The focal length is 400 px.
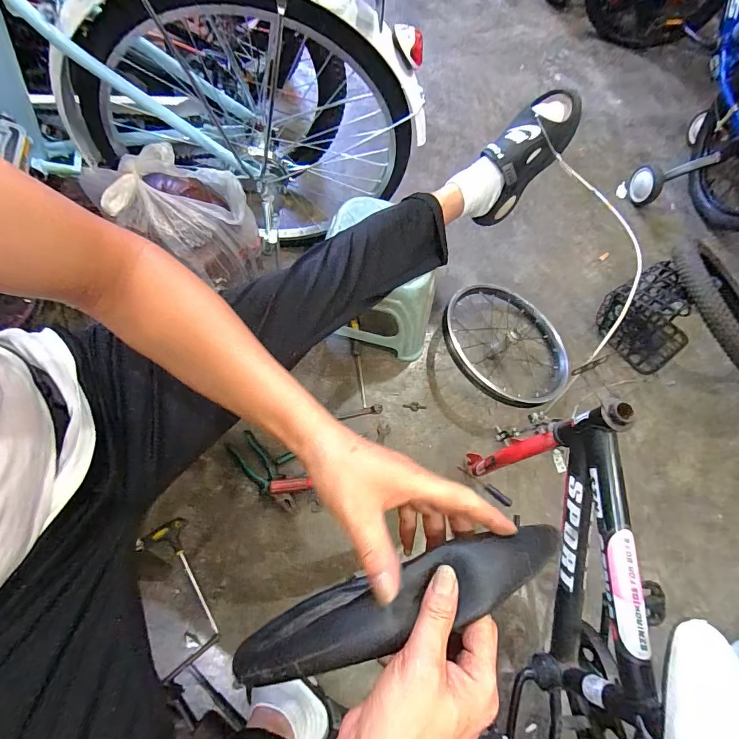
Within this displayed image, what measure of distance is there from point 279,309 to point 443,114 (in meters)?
1.105

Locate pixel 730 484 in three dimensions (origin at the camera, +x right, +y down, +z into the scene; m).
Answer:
(0.791, 0.251, 0.886)

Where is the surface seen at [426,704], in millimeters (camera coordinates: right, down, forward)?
(34, 200, 242)

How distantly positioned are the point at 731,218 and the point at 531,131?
794mm

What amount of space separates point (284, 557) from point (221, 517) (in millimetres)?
142

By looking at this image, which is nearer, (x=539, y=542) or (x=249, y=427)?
(x=539, y=542)

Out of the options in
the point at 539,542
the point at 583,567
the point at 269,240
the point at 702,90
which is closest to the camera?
the point at 539,542

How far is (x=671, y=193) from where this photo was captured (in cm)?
118.6

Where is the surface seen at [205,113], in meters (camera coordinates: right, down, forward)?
(-0.294, -0.458, 0.724)

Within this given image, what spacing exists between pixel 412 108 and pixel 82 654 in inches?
32.24

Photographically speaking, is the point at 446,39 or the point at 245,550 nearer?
the point at 245,550

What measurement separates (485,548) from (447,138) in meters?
1.253

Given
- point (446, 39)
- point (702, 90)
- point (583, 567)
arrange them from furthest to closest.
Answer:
point (446, 39) > point (702, 90) > point (583, 567)

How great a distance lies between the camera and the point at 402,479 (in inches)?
11.91

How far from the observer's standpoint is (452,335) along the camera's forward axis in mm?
881

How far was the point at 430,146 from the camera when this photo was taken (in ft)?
3.999

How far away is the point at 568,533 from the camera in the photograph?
22.71 inches

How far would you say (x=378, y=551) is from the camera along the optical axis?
0.914 feet

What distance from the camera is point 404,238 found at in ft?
2.404

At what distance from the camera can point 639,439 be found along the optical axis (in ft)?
3.002

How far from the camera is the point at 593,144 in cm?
131.8

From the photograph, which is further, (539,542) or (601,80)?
(601,80)

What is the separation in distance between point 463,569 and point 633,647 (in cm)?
32.8
